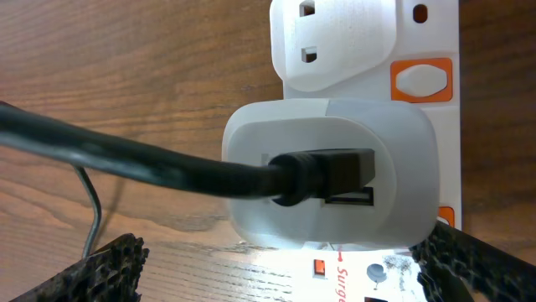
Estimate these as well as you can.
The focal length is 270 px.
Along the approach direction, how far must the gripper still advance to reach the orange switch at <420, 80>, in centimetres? 2.6 centimetres
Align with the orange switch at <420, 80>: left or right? right
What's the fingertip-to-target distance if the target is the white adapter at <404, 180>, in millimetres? 51 millimetres
